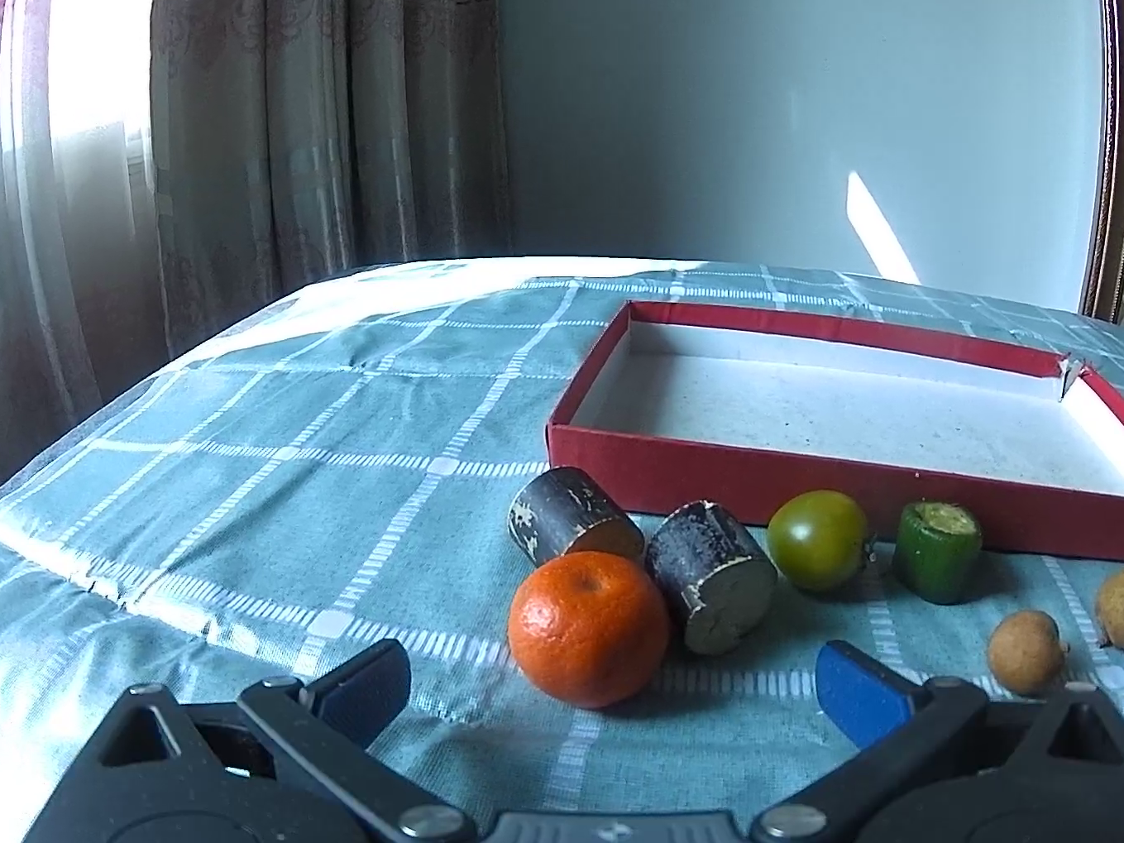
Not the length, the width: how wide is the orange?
Around 43mm across.
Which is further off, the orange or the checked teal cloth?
The checked teal cloth, it's more distant.
